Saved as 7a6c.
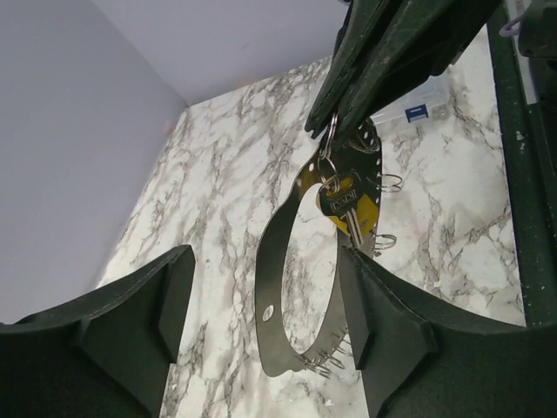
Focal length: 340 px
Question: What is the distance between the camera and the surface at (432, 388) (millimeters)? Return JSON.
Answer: {"estimate_mm": 64}

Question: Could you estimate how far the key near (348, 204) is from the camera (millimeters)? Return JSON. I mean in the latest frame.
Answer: {"estimate_mm": 170}

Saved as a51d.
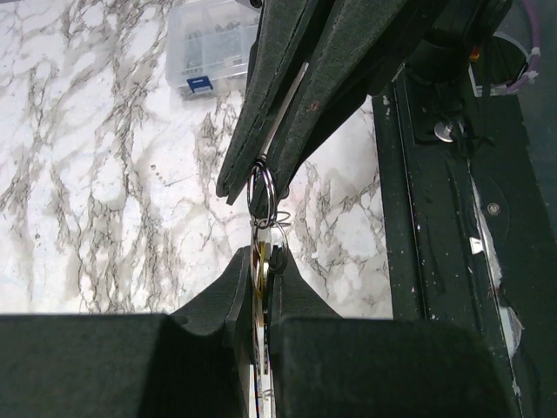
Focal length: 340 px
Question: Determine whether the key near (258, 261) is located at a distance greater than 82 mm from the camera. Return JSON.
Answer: {"estimate": true}

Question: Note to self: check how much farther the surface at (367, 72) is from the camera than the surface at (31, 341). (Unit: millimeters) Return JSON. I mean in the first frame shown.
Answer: {"estimate_mm": 84}

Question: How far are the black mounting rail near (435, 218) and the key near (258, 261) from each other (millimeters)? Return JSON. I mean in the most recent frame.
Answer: {"estimate_mm": 284}

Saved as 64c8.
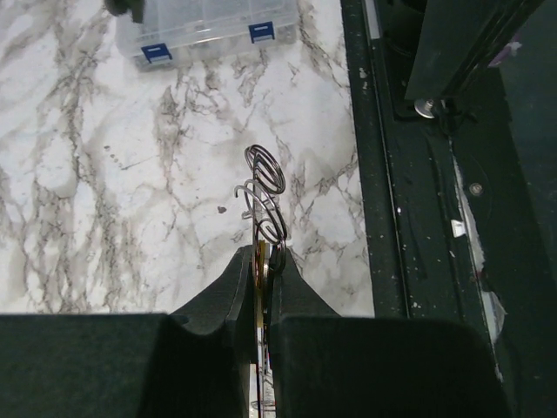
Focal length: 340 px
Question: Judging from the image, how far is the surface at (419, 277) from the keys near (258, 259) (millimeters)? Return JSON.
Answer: {"estimate_mm": 231}

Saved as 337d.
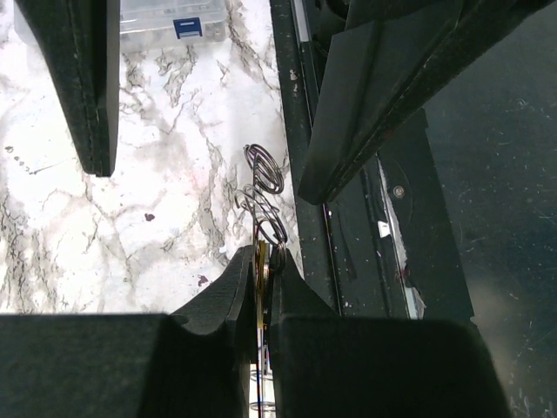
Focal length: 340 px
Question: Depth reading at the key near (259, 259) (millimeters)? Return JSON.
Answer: {"estimate_mm": 126}

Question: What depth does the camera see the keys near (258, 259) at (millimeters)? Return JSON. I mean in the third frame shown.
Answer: {"estimate_mm": 123}

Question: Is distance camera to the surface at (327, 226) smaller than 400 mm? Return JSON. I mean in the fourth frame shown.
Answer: {"estimate": true}

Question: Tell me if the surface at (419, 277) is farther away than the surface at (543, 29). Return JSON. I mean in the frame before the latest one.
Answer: {"estimate": false}

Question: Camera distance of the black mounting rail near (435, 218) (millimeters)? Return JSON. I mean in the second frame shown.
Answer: {"estimate_mm": 348}

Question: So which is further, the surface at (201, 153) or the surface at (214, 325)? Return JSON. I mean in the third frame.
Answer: {"estimate": "surface at (201, 153)"}

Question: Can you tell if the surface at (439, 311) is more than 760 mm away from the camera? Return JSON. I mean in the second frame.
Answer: {"estimate": false}

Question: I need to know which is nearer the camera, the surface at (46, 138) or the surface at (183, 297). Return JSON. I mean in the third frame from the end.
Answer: {"estimate": "surface at (183, 297)"}

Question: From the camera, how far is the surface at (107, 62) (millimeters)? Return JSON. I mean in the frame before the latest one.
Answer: {"estimate_mm": 418}

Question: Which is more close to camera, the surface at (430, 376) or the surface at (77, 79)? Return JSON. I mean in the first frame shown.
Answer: {"estimate": "surface at (430, 376)"}

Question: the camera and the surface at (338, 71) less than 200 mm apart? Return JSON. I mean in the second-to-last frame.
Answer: {"estimate": false}

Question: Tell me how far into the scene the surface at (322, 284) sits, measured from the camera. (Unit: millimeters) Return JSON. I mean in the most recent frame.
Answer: {"estimate_mm": 321}

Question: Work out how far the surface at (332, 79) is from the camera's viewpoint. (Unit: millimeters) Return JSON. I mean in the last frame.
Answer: {"estimate_mm": 112}

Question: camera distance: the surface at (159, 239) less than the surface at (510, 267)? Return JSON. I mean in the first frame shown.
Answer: {"estimate": false}

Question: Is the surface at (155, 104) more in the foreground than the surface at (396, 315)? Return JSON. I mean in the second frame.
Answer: {"estimate": false}

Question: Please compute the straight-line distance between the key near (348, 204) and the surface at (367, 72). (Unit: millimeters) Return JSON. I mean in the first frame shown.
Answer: {"estimate_mm": 61}

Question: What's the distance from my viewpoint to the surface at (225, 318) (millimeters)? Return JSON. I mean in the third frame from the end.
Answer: {"estimate_mm": 74}

